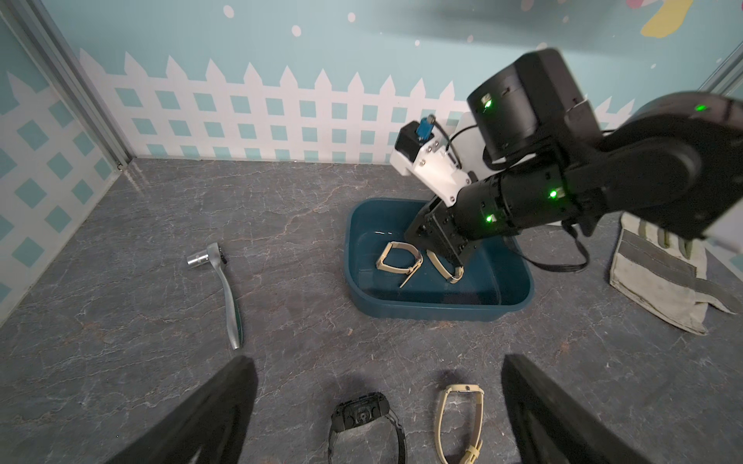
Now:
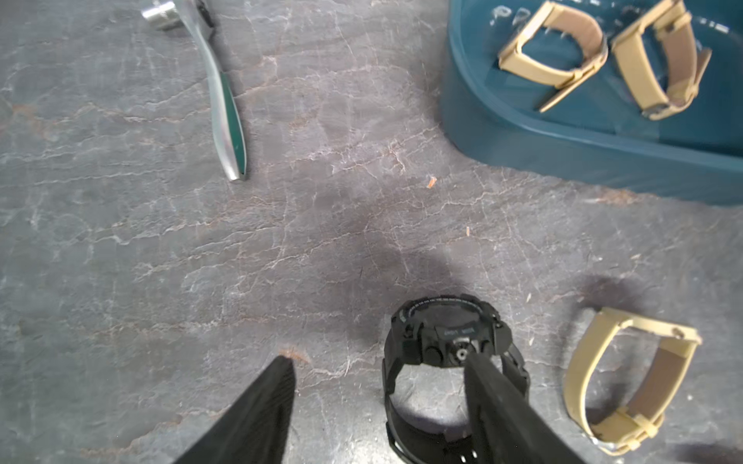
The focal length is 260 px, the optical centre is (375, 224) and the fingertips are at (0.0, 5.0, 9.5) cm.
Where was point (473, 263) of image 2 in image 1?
[376, 375]
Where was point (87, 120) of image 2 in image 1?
[137, 325]
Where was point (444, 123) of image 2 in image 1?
[352, 299]
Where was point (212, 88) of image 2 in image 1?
[227, 295]
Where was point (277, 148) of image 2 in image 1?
[261, 325]
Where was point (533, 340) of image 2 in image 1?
[416, 417]
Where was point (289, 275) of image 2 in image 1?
[267, 406]
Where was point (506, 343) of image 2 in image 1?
[387, 409]
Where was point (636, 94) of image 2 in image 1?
[441, 273]
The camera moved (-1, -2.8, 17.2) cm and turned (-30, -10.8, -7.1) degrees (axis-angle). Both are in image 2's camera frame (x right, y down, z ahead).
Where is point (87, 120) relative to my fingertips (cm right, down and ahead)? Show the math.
In image 1: (137, 325)
Lens distortion: small
Corrected for the turn = (137, 325) rotated by (30, 10.8, 7.1) degrees = (219, 158)
Parallax in x = 219 - 87 = 132 px
Pixels from centre = 219 - 375 = -156 px
Depth = (focal length * move right - pixels from centre * move ahead) / parallax = (260 * (-1) - (-156) * 17.2) / 132 = (-260 - (-2683.2)) / 132 = 2423.2 / 132 = 18.4 cm
Right of the camera: about -20.4 cm
Down from the camera: about -6.9 cm
From the fingertips = (right, down, depth) - fingertips = (-20.4, -6.9, 18.4) - (0.0, 5.0, 9.5) = (-20.4, -11.9, 8.9) cm
Would closing now pinch that exact spot? no
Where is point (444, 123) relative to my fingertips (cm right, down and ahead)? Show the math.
In image 1: (352, 299)
Lens distortion: small
Corrected for the turn = (352, 299) rotated by (30, 10.8, 7.1) degrees = (402, 159)
Parallax in x = 402 - 444 = -42 px
Pixels from centre = 402 - 375 = 27 px
Depth = (focal length * move right - pixels from centre * move ahead) / parallax = (260 * (-1) - 27 * 17.2) / (-42) = (-260 - 464.4) / (-42) = -724.4 / (-42) = 17.2 cm
Right of the camera: about 4.6 cm
Down from the camera: about -6.3 cm
From the fingertips = (right, down, depth) - fingertips = (4.6, -6.3, 17.2) - (0.0, 5.0, 9.5) = (4.6, -11.3, 7.7) cm
Would closing now pinch that exact spot? no
